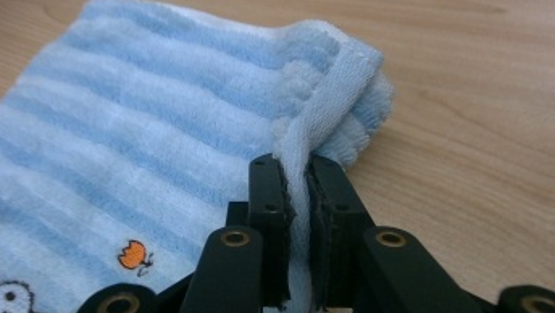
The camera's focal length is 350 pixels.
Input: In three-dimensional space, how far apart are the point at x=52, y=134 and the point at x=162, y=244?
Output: Roughly 6.1 centimetres
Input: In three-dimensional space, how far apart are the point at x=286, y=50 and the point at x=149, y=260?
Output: Roughly 7.9 centimetres
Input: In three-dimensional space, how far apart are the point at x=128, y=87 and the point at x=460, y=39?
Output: Roughly 13.9 centimetres
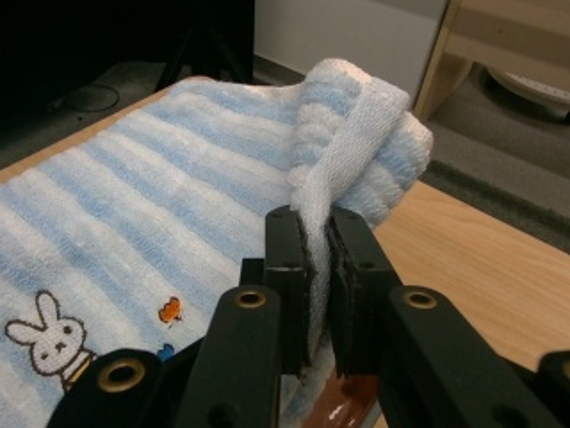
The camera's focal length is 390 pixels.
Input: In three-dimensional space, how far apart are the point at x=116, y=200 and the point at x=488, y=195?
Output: Roughly 130.7 centimetres
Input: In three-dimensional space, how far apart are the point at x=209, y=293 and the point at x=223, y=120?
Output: Roughly 9.2 centimetres
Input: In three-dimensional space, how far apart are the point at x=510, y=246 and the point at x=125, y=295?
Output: Roughly 32.7 centimetres
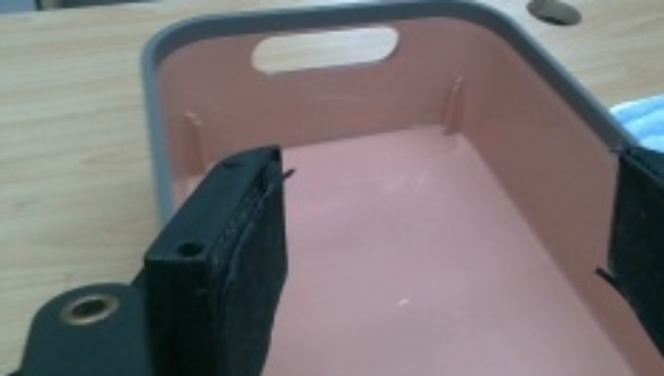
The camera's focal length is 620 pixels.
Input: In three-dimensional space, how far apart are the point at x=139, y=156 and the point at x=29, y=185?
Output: Roughly 5.8 centimetres
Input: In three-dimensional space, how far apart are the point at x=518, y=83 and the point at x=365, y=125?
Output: Roughly 9.8 centimetres
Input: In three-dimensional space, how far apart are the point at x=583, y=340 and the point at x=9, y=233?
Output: Roughly 28.3 centimetres
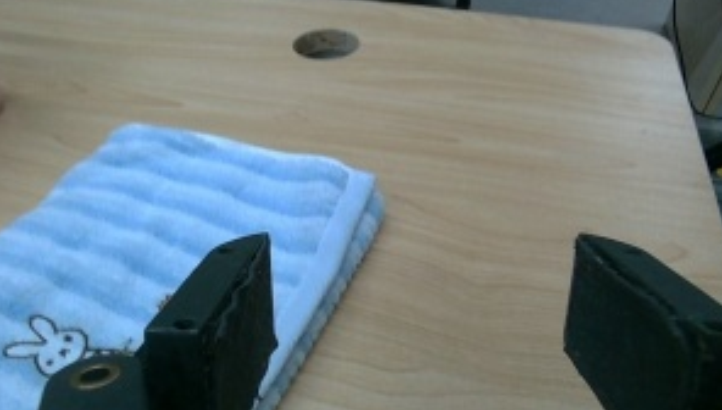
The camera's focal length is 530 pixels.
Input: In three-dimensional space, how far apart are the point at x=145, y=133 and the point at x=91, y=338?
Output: Roughly 12.1 centimetres
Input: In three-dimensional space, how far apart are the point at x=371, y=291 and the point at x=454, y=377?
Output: Roughly 5.2 centimetres
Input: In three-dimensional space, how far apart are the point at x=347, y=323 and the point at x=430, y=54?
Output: Roughly 23.7 centimetres
